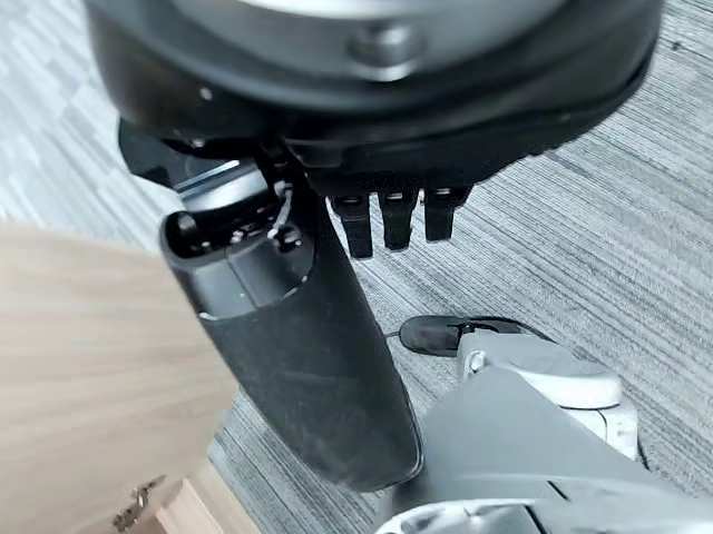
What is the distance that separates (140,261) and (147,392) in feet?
0.61

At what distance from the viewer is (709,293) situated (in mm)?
453

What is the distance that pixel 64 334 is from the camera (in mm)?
298

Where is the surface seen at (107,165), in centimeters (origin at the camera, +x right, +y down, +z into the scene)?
(-68.0, -30.9, 93.6)

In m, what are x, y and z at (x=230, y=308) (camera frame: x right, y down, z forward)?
(-0.024, 0.006, 0.065)

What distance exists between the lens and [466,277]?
1.837ft

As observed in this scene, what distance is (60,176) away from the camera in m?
1.02

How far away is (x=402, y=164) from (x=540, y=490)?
0.430 ft

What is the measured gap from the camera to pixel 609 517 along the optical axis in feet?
0.35

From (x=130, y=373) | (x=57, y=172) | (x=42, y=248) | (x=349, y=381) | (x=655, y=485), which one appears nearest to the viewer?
(x=349, y=381)

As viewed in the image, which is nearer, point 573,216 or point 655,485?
point 655,485

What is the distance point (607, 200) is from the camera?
505 mm

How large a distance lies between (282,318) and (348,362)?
0.78 inches

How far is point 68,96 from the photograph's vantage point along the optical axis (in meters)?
1.07

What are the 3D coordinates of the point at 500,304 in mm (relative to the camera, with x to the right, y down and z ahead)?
(234, 43, 538)

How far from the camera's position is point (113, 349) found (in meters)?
0.35

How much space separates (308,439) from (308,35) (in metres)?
0.08

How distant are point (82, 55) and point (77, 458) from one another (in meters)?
1.27

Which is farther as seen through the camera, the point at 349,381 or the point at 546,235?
the point at 546,235

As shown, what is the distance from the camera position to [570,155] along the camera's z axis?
0.53 meters

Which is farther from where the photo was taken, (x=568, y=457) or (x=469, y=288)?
(x=469, y=288)

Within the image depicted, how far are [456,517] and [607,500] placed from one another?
0.05 m

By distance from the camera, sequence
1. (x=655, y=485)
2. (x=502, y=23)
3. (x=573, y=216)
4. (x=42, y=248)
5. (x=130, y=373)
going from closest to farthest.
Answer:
(x=502, y=23), (x=655, y=485), (x=42, y=248), (x=130, y=373), (x=573, y=216)
